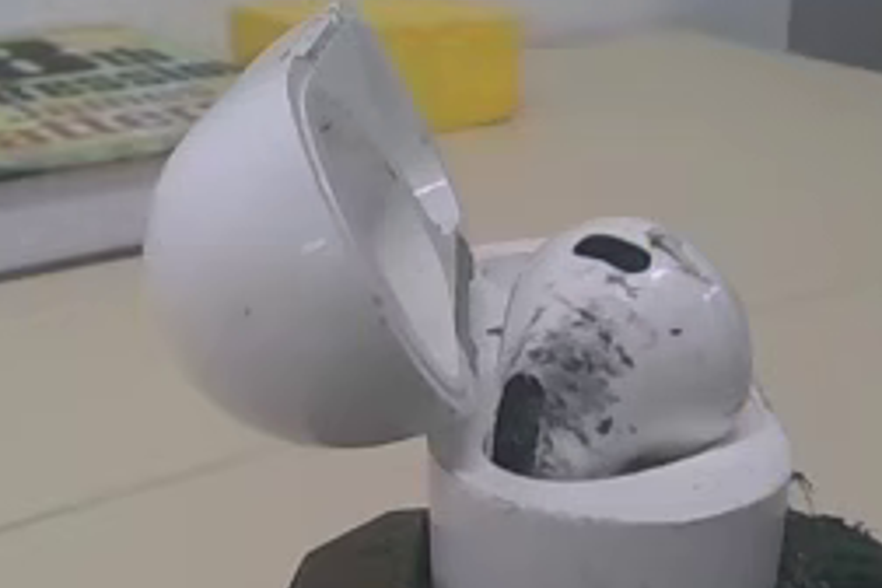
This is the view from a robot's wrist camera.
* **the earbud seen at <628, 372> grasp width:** 0.014 metres
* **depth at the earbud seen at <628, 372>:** 0.072 metres
